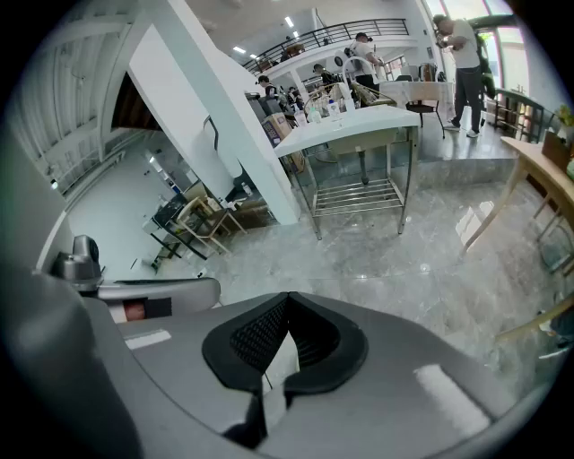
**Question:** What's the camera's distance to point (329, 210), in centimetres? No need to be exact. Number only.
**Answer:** 134

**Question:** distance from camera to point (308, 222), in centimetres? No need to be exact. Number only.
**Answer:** 138

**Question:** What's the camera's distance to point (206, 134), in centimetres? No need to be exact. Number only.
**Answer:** 144

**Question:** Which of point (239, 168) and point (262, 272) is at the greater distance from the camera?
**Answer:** point (239, 168)

